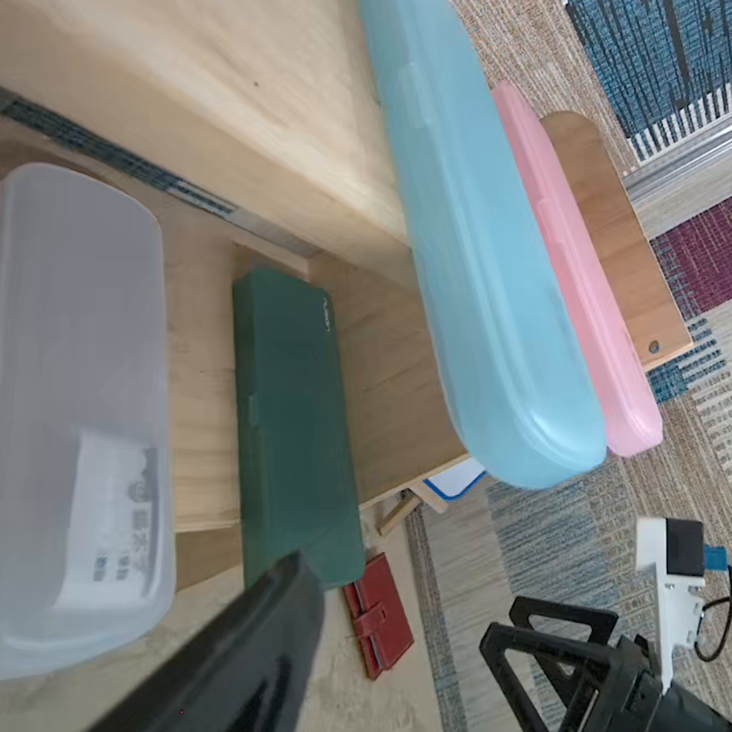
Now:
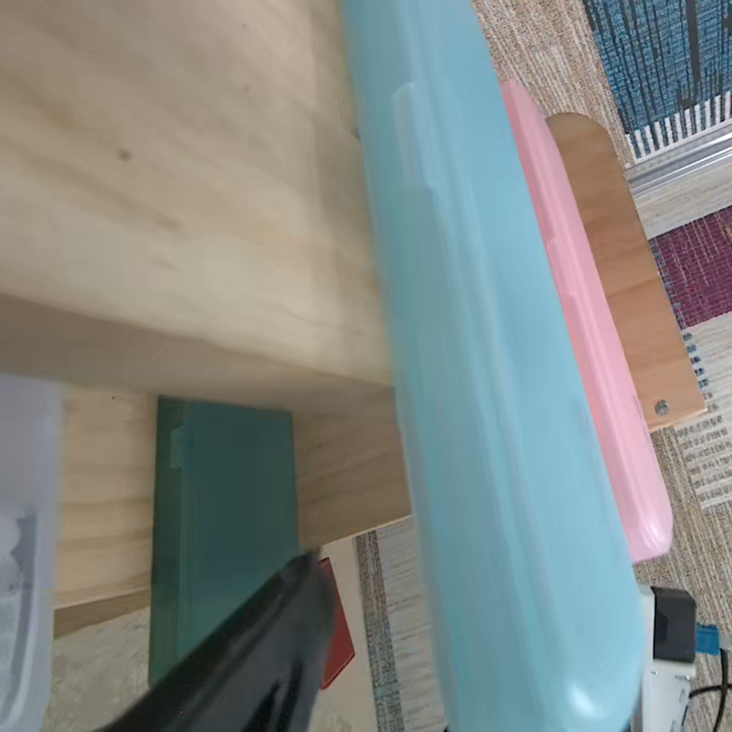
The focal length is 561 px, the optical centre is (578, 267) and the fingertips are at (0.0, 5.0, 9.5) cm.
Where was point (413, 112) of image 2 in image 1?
[414, 80]
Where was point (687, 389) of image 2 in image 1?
[677, 329]
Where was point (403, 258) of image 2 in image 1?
[412, 171]
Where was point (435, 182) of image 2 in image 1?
[431, 122]
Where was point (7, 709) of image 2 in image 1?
[148, 585]
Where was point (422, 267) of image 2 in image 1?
[422, 174]
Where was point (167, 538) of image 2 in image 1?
[252, 482]
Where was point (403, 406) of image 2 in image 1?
[413, 258]
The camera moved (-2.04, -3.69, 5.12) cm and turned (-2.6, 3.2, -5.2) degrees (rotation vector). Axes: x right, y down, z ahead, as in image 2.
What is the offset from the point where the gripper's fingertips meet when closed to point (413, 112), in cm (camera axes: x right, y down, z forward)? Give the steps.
In image 1: (414, 80)
Lens distortion: small, but non-square pixels can throw off triangulation
Estimated depth: about 12.3 cm
Right of the camera: about -3.6 cm
Down from the camera: about -3.2 cm
From the fingertips = (right, down, depth) - fingertips = (-3.6, -3.2, 12.3) - (0.0, 5.0, 9.5) = (-3.6, -8.2, 2.8) cm
Between the fingers? no
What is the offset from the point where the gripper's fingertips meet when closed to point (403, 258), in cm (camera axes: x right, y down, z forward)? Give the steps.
In image 1: (412, 171)
Lens distortion: small
Corrected for the turn = (412, 171) rotated by (2.6, -3.2, 5.2) degrees = (386, 126)
Parallax in y = 126 - 258 = -132 px
Pixels from centre = 126 - 267 = -141 px
Depth = (focal length * move down - pixels from centre * move ahead) / parallax = (561 * (-3.69) - (-141) * 5.12) / (-132) = (-2070.09 - (-721.92)) / (-132) = -1348.17 / (-132) = 10.2 cm
Right of the camera = (x - centre x) * depth / focal length = (403 - 578) * 10.2 / 561 = -3.2 cm
Down from the camera = (y - centre y) * depth / focal length = (258 - 267) * 10.2 / 561 = -0.2 cm
From the fingertips = (right, down, depth) - fingertips = (-3.2, -0.2, 10.2) - (0.0, 5.0, 9.5) = (-3.2, -5.2, 0.7) cm
Between the fingers? no
